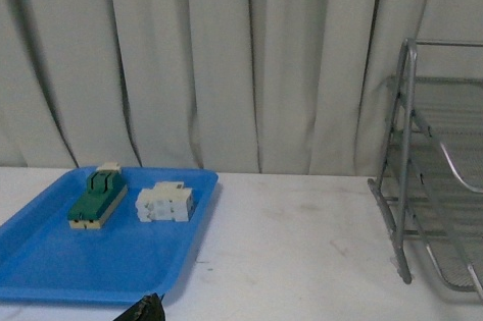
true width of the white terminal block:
3.3 inches
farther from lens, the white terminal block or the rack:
The white terminal block
